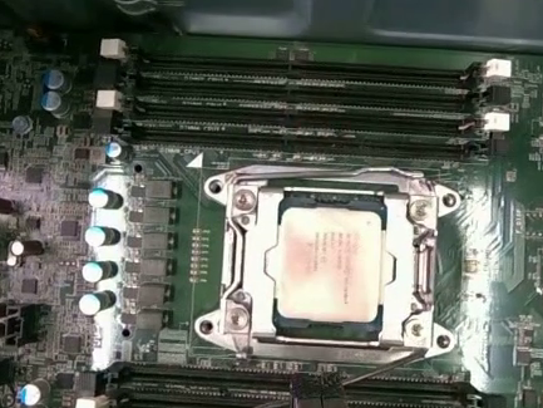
**Question:** What's the 3D distance the point at (475, 216) to the point at (267, 200)?
**Answer:** 8.4 cm

**Question:** Tell me the distance from the viewpoint to the cpu cover @ (428, 264).
**Answer:** 19.1 cm

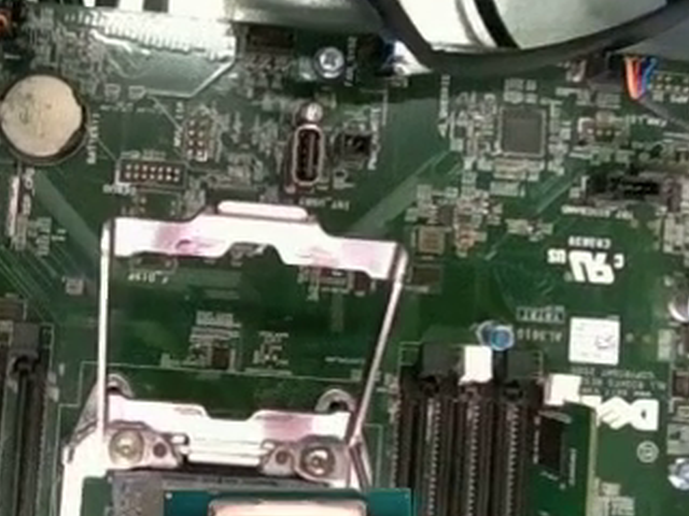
**Question:** What's the 3D distance the green motherboard @ (498, 209) to the point at (681, 461)?
**Answer:** 8.0 cm

**Question:** Tell me the distance from the viewpoint to the point at (496, 347).
**Answer:** 21.6 cm

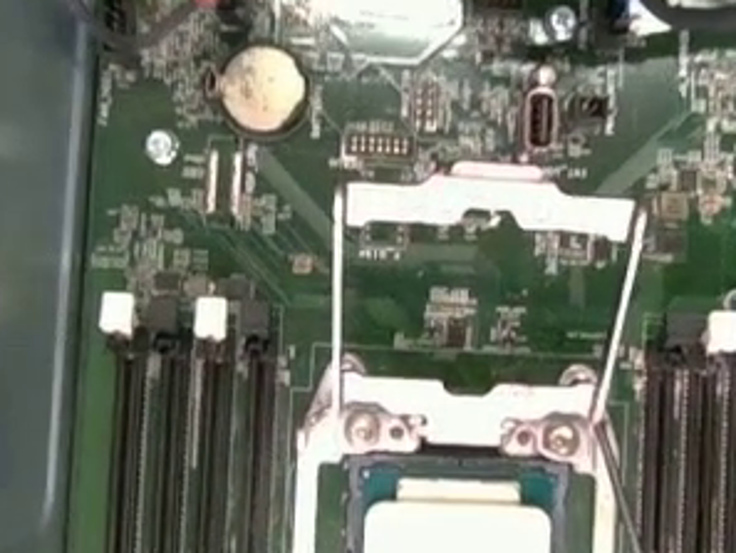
**Question:** What's the 3D distance the point at (670, 63) to the cpu cover @ (481, 209)?
**Answer:** 5.9 cm

**Question:** Tell me the distance from the viewpoint to the cpu cover @ (481, 209).
**Answer:** 23.4 cm

